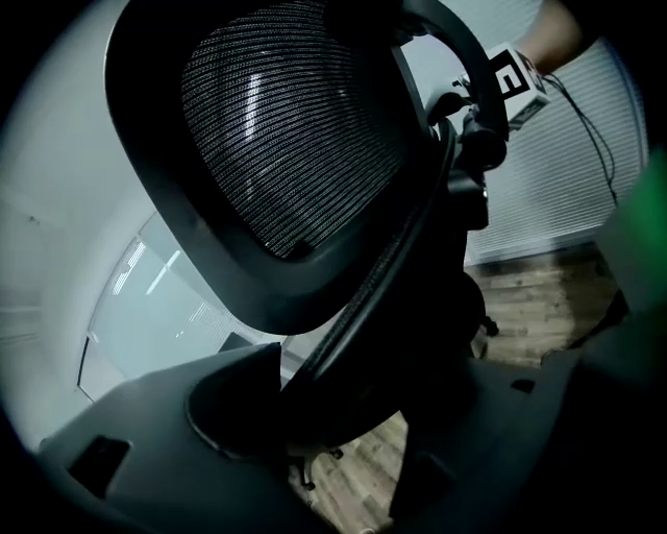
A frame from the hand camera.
Where along the depth axis is the surface at (473, 253), counting from the camera? Measure in metres. I'd say 0.92m.
please estimate depth for the surface at (219, 308)
Measure in metres. Roughly 1.23m.
Depth to the surface at (228, 342), please. Measure in metres. 1.21m, roughly.
Please report the distance between the lens and the surface at (253, 335). Measure in metres. About 1.32m from the camera.
What's the as-the-crow-flies distance from the surface at (228, 342) to the surface at (253, 335)? Measure in metres. About 0.25m apart.
